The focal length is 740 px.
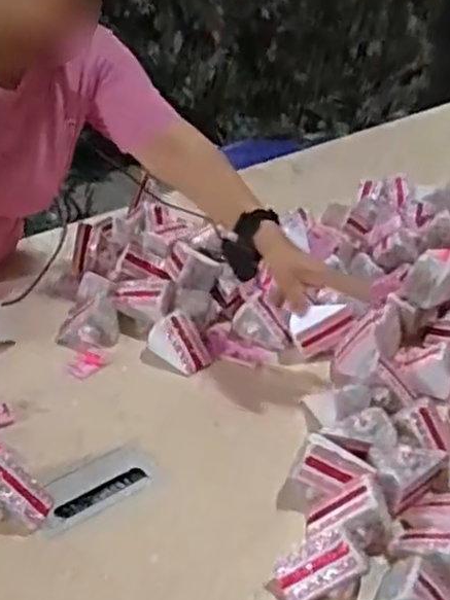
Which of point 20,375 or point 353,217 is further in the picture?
point 353,217

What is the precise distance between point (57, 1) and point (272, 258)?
0.42 meters

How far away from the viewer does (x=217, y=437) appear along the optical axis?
3.078ft

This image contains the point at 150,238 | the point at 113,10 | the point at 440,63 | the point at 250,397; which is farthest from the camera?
the point at 113,10

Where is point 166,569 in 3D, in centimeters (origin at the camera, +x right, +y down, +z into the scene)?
(-6.2, 28.6, 76.8)

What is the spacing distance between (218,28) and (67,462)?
2.27 m

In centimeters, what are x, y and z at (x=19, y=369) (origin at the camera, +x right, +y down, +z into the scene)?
(-28.7, 9.8, 101.7)

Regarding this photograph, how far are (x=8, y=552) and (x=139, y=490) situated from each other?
0.17 metres

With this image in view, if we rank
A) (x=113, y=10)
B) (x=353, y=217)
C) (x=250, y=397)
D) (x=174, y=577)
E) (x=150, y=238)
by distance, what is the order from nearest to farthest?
(x=174, y=577), (x=250, y=397), (x=150, y=238), (x=353, y=217), (x=113, y=10)

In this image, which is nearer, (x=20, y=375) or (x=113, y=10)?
(x=20, y=375)

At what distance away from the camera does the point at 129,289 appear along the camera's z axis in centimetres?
110.9

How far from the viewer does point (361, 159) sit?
1.58 meters

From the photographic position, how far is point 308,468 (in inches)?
33.44

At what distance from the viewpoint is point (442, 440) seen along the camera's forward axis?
0.89m

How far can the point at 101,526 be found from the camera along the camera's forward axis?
815 millimetres

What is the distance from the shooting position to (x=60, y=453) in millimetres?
892

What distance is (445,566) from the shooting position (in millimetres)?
734

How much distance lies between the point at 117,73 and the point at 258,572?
699 mm

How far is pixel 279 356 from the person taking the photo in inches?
42.22

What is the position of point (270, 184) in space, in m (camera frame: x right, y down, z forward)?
(0.088, -0.226, 1.491)

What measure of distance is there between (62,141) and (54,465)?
0.48 m

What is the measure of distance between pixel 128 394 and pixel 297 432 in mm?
231

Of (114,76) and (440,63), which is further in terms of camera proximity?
(440,63)
